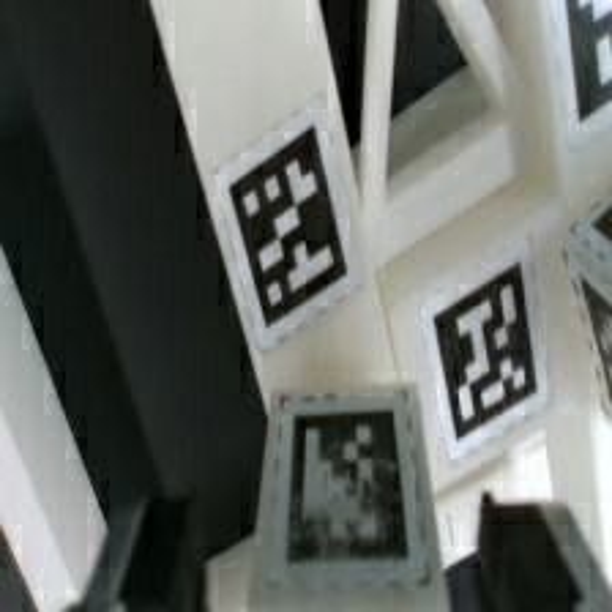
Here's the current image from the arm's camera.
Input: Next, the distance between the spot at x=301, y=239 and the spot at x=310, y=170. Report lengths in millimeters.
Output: 9 millimeters
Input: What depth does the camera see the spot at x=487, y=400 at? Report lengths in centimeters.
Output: 10.4 centimeters
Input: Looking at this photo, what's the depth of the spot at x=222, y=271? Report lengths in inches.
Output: 8.3 inches
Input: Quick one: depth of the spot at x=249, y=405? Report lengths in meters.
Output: 0.226 meters
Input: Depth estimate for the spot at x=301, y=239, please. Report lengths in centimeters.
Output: 9.5 centimeters
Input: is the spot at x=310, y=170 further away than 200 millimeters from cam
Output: no
